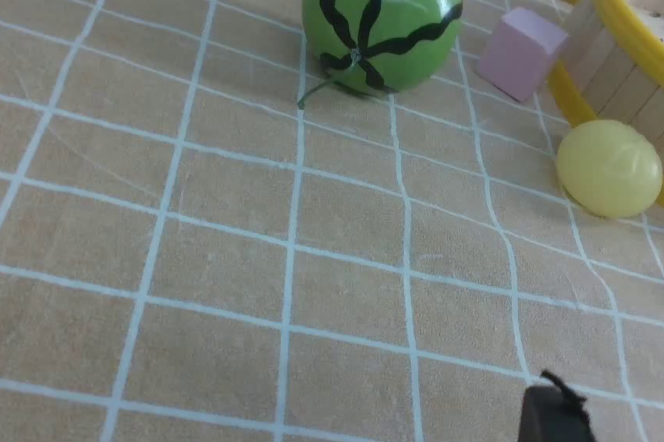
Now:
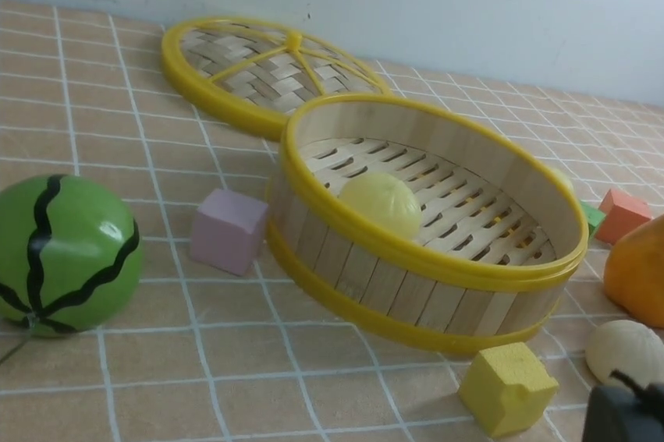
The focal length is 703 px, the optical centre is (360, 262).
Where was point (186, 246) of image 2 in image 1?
[472, 61]
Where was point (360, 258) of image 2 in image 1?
[661, 105]
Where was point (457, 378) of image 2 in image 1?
out of view
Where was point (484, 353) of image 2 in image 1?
out of view
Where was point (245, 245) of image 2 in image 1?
[539, 68]
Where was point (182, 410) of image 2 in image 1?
[460, 192]
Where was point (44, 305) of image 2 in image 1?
[369, 44]
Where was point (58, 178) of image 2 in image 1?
out of view
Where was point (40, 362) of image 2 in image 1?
[340, 109]
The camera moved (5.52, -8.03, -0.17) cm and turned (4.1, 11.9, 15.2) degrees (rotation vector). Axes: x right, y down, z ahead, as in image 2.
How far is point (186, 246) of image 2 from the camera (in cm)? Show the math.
In image 1: (472, 61)
Lens distortion: small
With the camera's turn undone = (472, 61) rotated by (-4.1, -11.9, -15.2) degrees = (277, 112)
Parallax in y = 112 - 246 = -134 px
Pixels from centre = 112 - 262 = -150 px
Depth = (focal length × move down - pixels from centre × move ahead) / parallax = (703 × (-8.03) - (-150) × (-0.17)) / (-134) = (-5645.09 - 25.5) / (-134) = -5670.59 / (-134) = 42.3 cm
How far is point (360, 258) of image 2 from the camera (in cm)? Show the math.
In image 1: (661, 105)
Lens distortion: small
With the camera's turn undone = (661, 105) rotated by (-4.1, -11.9, -15.2) degrees = (458, 115)
Parallax in y = 115 - 258 = -143 px
Pixels from centre = 115 - 262 = -147 px
Depth = (focal length × move down - pixels from centre × move ahead) / parallax = (703 × (-8.03) - (-147) × (-0.17)) / (-143) = (-5645.09 - 24.99) / (-143) = -5670.08 / (-143) = 39.7 cm
